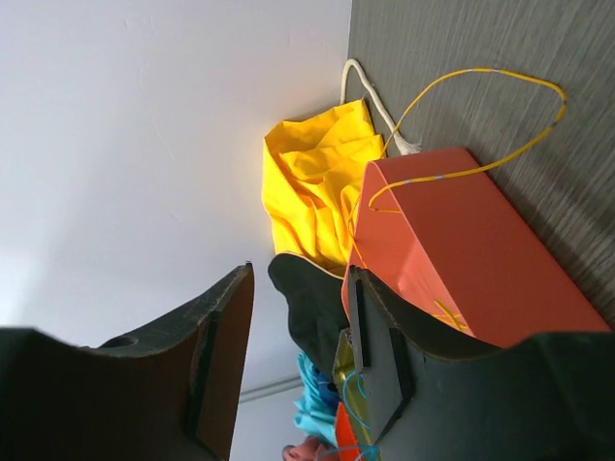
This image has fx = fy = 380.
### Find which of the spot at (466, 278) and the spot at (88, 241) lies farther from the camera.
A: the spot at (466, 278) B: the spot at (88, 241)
B

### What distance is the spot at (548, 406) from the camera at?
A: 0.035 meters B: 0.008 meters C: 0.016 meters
A

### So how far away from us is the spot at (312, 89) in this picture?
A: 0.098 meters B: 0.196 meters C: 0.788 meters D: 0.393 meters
D

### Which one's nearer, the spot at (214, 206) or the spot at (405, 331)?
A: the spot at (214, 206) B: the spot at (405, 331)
B

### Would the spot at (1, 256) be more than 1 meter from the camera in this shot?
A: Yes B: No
B

